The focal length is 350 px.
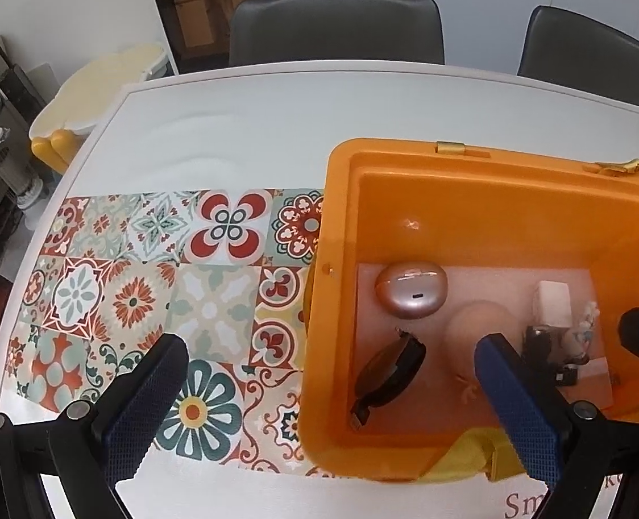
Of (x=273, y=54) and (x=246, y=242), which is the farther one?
(x=273, y=54)

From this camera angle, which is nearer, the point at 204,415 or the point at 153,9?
the point at 204,415

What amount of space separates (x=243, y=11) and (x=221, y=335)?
0.529 metres

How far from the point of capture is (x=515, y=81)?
1.609ft

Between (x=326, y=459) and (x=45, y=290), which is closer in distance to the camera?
(x=326, y=459)

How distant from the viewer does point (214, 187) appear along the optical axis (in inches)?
15.82

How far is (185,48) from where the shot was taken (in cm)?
103.0

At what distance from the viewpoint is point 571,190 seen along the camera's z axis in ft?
0.675

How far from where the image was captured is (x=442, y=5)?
2.418 ft

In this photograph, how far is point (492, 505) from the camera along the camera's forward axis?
0.214 meters

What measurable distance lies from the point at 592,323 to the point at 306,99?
18.36 inches

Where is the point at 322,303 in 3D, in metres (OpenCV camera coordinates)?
(0.001, 0.021, 0.165)

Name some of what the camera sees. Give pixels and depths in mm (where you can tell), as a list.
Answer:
- orange bin (495,204): 231 mm
- pink oval case (411,291): 280 mm
- white heater (15,170)
- patterned tile runner (154,301): 332 mm
- cream-topped yellow stool (103,91): 1038 mm
- table (245,119): 464 mm

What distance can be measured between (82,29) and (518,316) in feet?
6.257

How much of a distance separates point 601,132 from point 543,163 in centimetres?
41.9

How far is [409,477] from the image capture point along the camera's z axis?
0.401 feet

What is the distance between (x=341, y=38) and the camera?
0.513 m

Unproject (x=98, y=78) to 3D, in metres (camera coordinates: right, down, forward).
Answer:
(-0.947, -0.744, 1.110)
